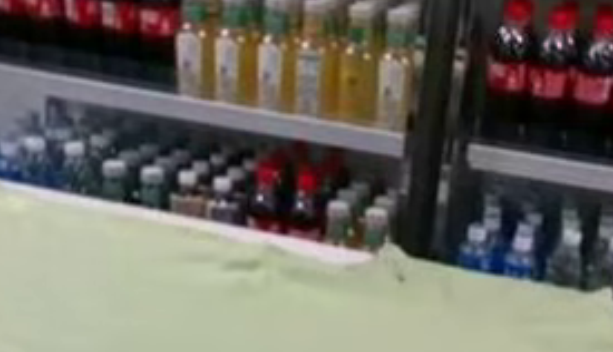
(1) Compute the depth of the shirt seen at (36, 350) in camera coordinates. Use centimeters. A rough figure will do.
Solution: 41 centimetres.
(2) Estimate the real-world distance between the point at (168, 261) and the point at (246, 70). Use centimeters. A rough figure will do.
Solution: 86 centimetres.
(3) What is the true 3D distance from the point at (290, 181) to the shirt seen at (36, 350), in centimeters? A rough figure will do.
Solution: 102 centimetres.
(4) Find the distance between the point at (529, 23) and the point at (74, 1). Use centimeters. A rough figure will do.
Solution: 80 centimetres.
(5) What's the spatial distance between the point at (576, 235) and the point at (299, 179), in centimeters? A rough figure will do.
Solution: 50 centimetres.
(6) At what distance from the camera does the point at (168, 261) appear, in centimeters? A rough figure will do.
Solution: 52 centimetres.
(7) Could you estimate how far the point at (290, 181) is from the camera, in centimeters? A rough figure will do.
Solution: 142 centimetres.
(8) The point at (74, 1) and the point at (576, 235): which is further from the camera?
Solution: The point at (74, 1).
